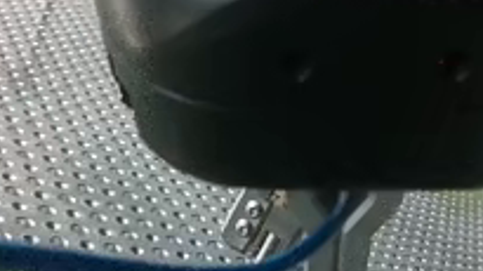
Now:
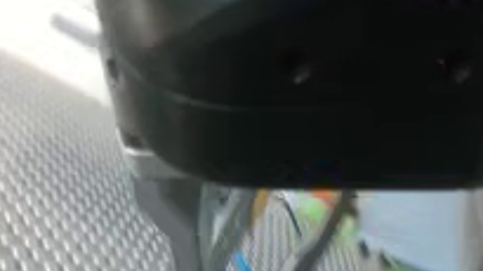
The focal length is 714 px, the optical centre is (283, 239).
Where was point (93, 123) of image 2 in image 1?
hidden
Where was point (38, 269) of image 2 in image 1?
[167, 204]
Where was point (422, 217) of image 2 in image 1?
out of view
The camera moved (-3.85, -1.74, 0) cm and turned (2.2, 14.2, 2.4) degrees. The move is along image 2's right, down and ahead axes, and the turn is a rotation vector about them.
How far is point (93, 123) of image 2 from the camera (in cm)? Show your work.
Same point in image 1: hidden, so can't triangulate
Depth ≈ 73.9 cm
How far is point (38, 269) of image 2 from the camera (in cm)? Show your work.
Same point in image 1: (167, 204)
Lens distortion: small
Corrected for the turn = (167, 204) rotated by (-2.2, -14.2, -2.4) degrees = (-27, 239)
Parallax in x = -27 - 38 = -65 px
Pixels from centre = -27 - 283 = -310 px
Depth = (focal length · move right - pixels from centre · move ahead) / parallax = (714 · (-3.85) - (-310) · 0) / (-65) = (-2748.9 - 0) / (-65) = -2748.9 / (-65) = 42.3 cm
